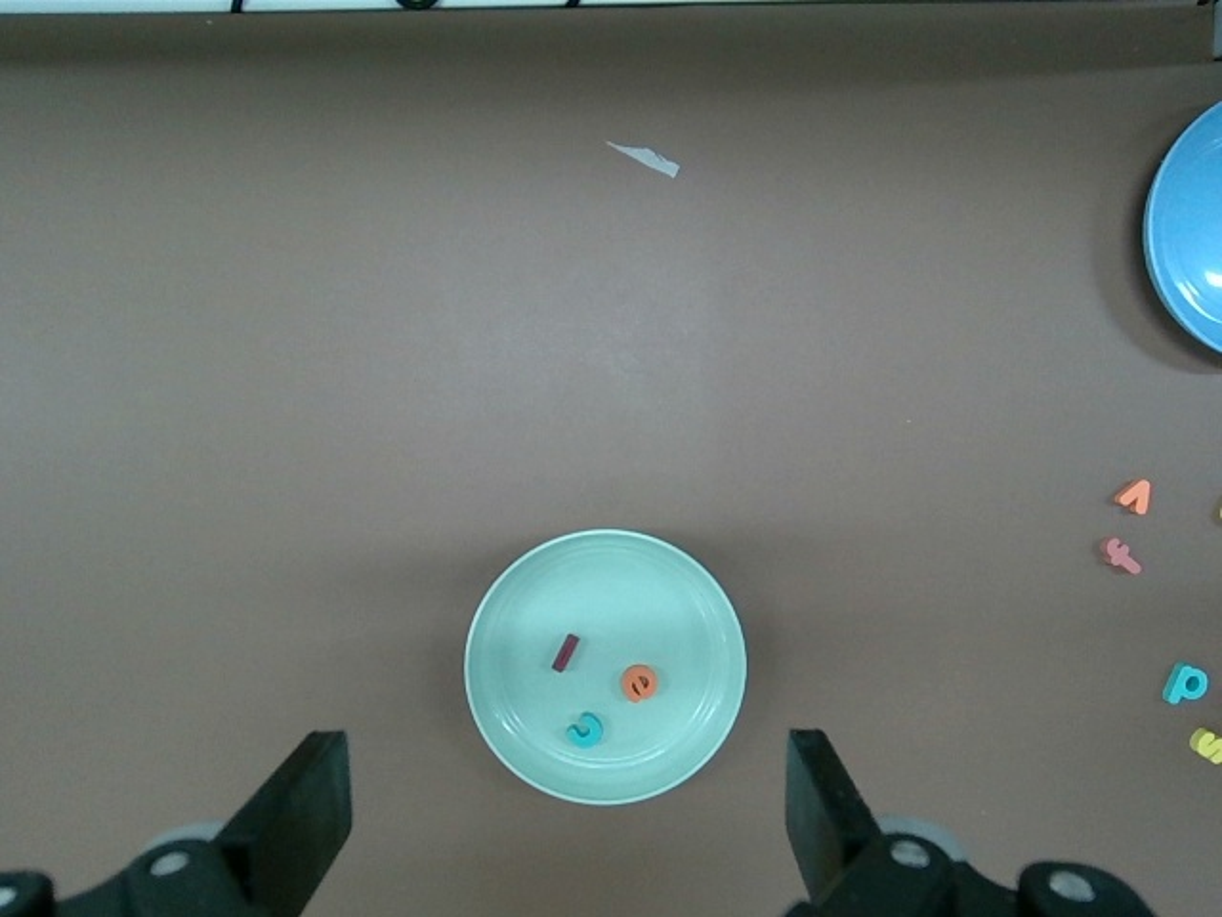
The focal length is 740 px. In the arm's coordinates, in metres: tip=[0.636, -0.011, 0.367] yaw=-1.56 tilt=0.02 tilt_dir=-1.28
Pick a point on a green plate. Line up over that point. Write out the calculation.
Green plate: pixel (667, 595)
Spot straight below the gripper: (591, 511)
Offset right in the picture: about 0.053 m
Offset up in the picture: about -0.062 m
Picture right, in the arm's axes = (cos(yaw), sin(yaw)) = (cos(-1.56), sin(-1.56)) = (0.011, -1.000)
Picture up, in the arm's axes = (-sin(yaw), cos(yaw)) = (1.000, 0.011)
Move = offset right * picture right + offset up * picture up = 0.053 * (0.011, -1.000) + (-0.062) * (1.000, 0.011) = (-0.061, -0.054) m
Target = tip + move = (0.636, -0.011) + (-0.061, -0.054) = (0.575, -0.065) m
Distance to move = sqrt((-0.061)^2 + (-0.054)^2) = 0.081 m
Lined up before moving (within 0.02 m)? 0.081 >= 0.02, so no
